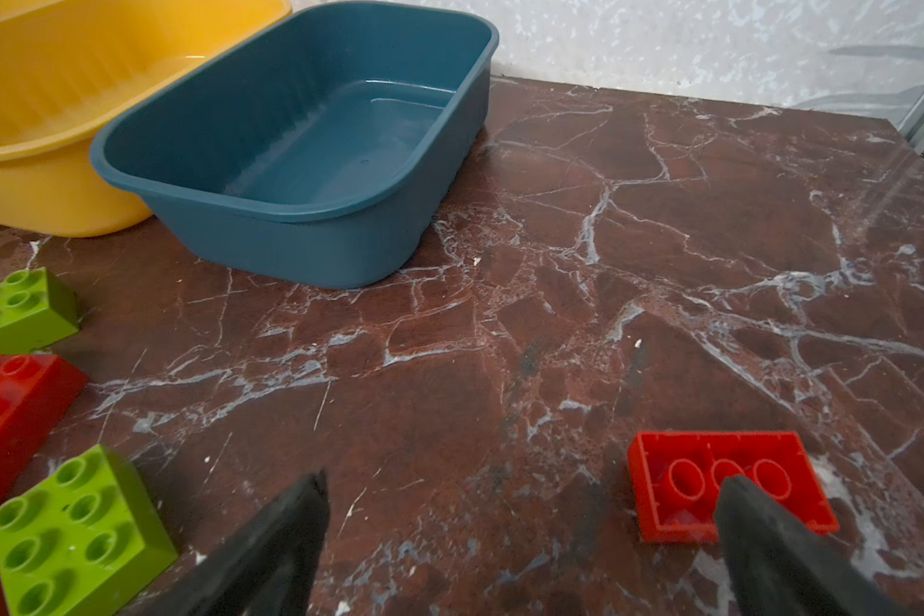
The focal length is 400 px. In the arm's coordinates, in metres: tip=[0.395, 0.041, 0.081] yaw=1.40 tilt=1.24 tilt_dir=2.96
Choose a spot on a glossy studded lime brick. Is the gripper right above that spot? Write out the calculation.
Glossy studded lime brick: pixel (83, 546)
Spot straight below the gripper: (506, 560)
Offset right in the picture ≈ -0.142 m
Offset up in the picture ≈ 0.001 m
Picture right, in the arm's axes = (cos(yaw), sin(yaw)) = (cos(1.40), sin(1.40)) = (0.170, 0.985)
Picture up, in the arm's axes = (-sin(yaw), cos(yaw)) = (-0.985, 0.170)
Move = offset right × picture right + offset up × picture up = -0.142 × (0.170, 0.985) + 0.001 × (-0.985, 0.170) = (-0.025, -0.140) m
New position = tip + move = (0.395, 0.041) + (-0.025, -0.140) = (0.370, -0.099) m
Length of the move = √((-0.025)² + (-0.140)²) = 0.142 m
Lined up (within 0.02 m)? 0.142 ≥ 0.02, so no
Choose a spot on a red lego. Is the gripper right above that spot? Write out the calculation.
Red lego: pixel (681, 465)
Spot straight below the gripper: (506, 560)
Offset right in the picture ≈ 0.065 m
Offset up in the picture ≈ 0.023 m
Picture right, in the arm's axes = (cos(yaw), sin(yaw)) = (cos(1.40), sin(1.40)) = (0.170, 0.985)
Picture up, in the arm's axes = (-sin(yaw), cos(yaw)) = (-0.985, 0.170)
Move = offset right × picture right + offset up × picture up = 0.065 × (0.170, 0.985) + 0.023 × (-0.985, 0.170) = (-0.012, 0.068) m
New position = tip + move = (0.395, 0.041) + (-0.012, 0.068) = (0.383, 0.109) m
Length of the move = √((-0.012)² + 0.068²) = 0.069 m
Lined up (within 0.02 m)? 0.069 ≥ 0.02, so no
